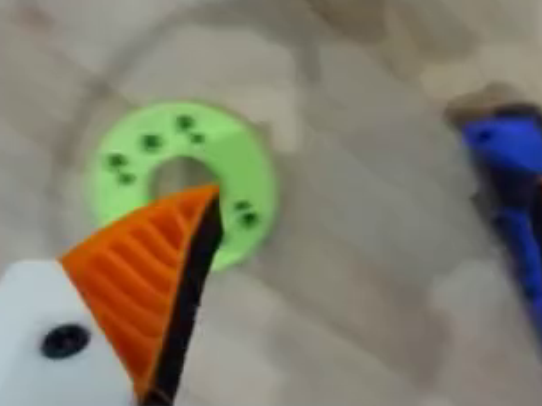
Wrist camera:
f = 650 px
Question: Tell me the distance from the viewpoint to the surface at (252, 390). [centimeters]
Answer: 38.5 cm

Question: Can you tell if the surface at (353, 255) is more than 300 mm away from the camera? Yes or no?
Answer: yes

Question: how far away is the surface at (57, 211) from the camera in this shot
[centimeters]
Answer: 35.1 cm

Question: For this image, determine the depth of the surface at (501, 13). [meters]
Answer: 0.332 m

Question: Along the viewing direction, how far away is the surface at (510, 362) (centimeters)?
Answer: 38.9 cm

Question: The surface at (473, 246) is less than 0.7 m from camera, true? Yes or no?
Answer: yes

